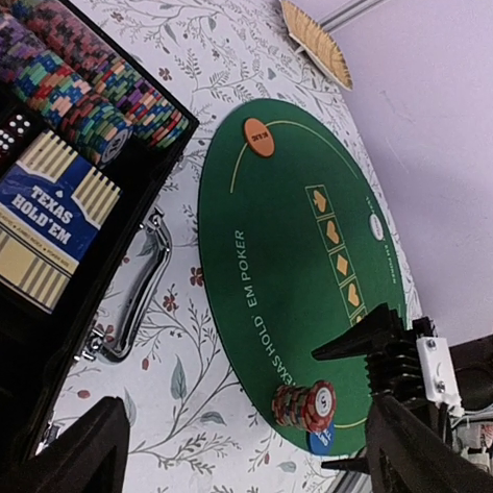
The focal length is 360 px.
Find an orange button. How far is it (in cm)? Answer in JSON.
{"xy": [257, 137], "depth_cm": 39.5}
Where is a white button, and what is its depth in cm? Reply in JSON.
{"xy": [374, 226], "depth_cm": 58.8}
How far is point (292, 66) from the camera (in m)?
0.550
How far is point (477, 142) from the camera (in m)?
0.596
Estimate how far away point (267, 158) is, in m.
0.401
